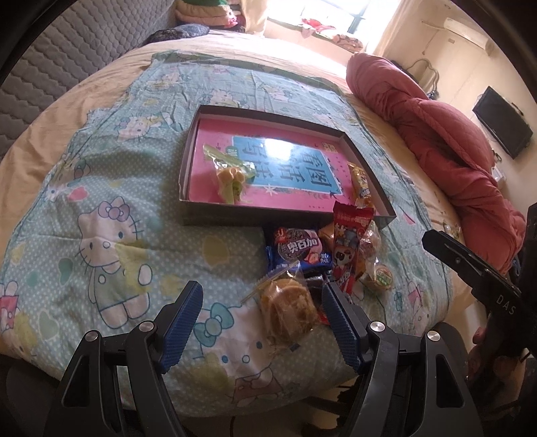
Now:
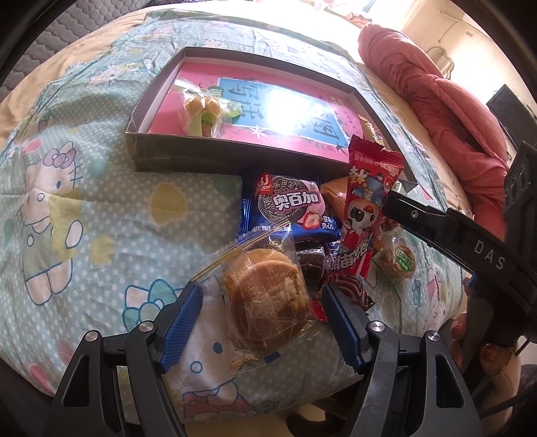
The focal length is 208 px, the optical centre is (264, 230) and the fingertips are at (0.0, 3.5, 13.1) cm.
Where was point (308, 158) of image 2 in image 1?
[309, 213]
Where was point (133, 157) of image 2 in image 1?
[182, 215]
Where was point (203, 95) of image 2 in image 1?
[228, 163]
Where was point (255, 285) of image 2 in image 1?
[283, 301]
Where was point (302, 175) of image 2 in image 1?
[305, 224]
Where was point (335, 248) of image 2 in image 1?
[330, 275]
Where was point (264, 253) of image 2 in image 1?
[286, 282]
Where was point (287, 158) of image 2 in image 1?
[294, 213]
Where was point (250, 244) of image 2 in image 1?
[276, 276]
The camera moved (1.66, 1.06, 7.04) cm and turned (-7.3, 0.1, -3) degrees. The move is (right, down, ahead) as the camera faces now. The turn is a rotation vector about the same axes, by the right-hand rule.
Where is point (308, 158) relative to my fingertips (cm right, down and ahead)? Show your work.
Match in image 1: (309, 213)
Lens distortion: too large to triangulate
Depth ≈ 15.0 cm
Right of the camera ≈ 3.4 cm
Down from the camera ≈ -5.5 cm
From the fingertips = (right, down, depth) − fingertips = (3.4, -5.5, 15.0) − (0.0, 3.5, 13.1) = (3.4, -9.0, 1.9) cm
Between the fingers? no
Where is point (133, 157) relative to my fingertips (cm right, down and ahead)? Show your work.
Match in image 1: (182, 215)
Lens distortion: too large to triangulate
Depth ≈ 12.6 cm
Right of the camera ≈ -9.9 cm
Down from the camera ≈ -5.5 cm
From the fingertips = (right, down, depth) − fingertips = (-9.9, -5.5, 12.6) − (0.0, 3.5, 13.1) = (-9.9, -9.0, -0.5) cm
Between the fingers? no
